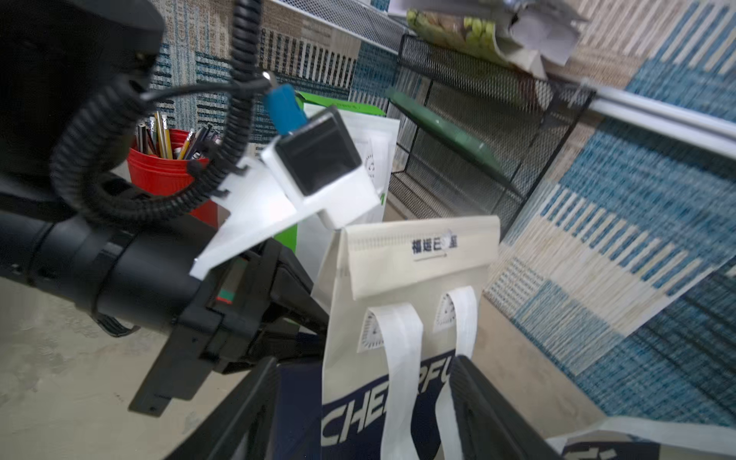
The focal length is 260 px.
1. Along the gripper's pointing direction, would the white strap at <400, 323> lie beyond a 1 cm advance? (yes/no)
Yes.
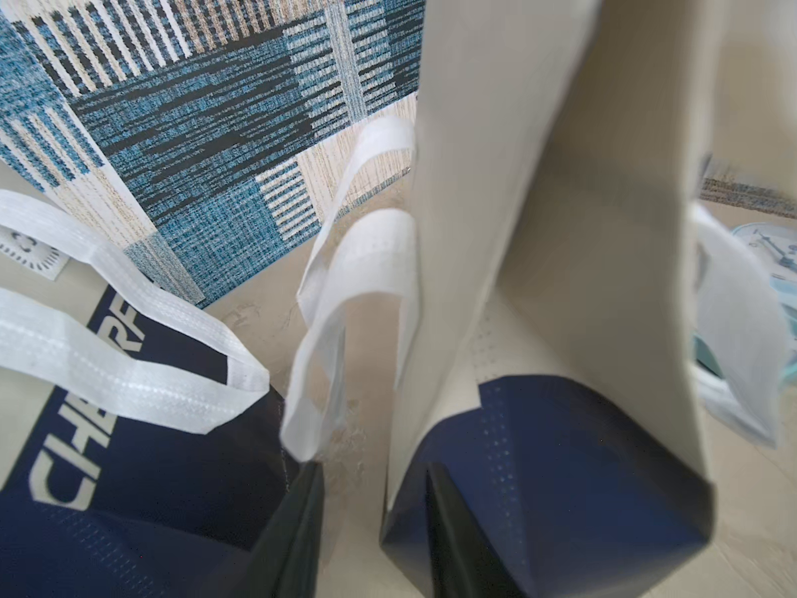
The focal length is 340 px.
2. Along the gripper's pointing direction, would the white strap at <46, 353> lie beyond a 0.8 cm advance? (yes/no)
Yes.
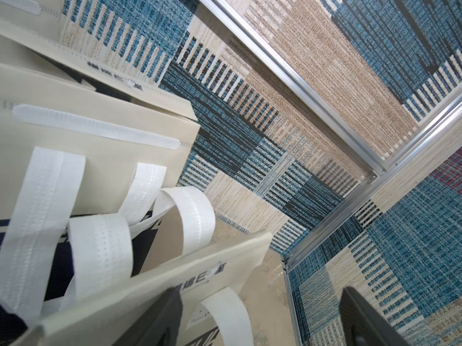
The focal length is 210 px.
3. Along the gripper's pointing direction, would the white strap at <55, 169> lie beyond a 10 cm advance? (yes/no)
No.
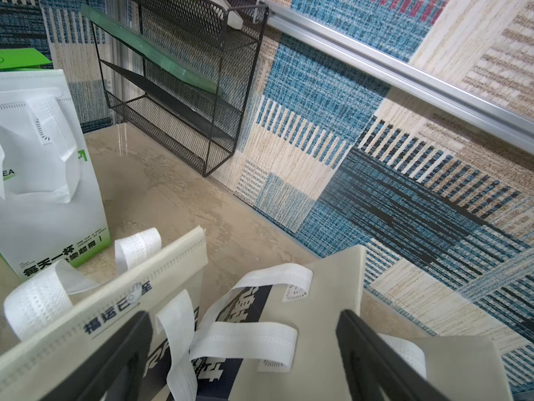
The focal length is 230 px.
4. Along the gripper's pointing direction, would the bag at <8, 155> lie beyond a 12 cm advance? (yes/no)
Yes.
